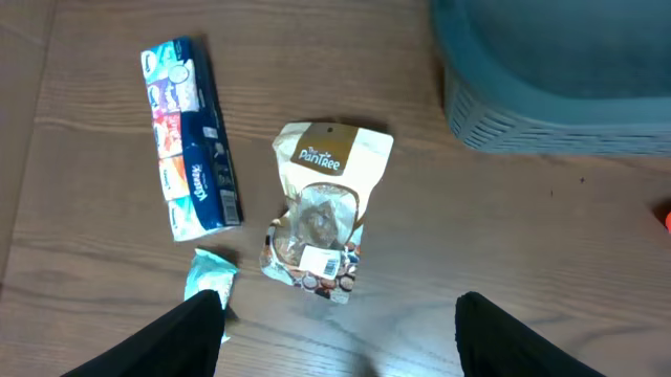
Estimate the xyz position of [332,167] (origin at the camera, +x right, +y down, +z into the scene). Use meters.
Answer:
(-0.006, -0.026, 0.409)

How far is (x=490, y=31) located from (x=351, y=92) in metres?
0.194

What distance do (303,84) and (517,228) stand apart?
0.339 meters

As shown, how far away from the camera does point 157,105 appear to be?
44.1 centimetres

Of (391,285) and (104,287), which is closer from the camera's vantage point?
(391,285)

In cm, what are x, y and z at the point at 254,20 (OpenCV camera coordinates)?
(-12.4, -25.0, 50.1)

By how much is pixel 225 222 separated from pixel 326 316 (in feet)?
0.581

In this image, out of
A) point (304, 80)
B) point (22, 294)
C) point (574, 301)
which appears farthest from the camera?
point (22, 294)

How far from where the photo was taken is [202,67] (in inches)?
18.60

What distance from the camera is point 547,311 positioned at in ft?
1.320

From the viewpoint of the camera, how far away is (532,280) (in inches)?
16.07

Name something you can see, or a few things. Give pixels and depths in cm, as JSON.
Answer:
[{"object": "small teal packet", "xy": [211, 278], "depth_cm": 42.4}, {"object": "Kleenex tissue pack", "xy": [189, 132], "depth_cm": 42.9}, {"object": "beige PanTree pouch", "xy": [320, 214], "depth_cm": 43.1}]

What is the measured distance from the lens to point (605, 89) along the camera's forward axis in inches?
15.91

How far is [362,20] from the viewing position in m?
0.475

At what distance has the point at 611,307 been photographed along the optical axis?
0.392 meters

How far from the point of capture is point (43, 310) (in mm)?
508

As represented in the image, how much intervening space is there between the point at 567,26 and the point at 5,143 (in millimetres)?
813

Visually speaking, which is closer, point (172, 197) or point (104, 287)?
point (172, 197)
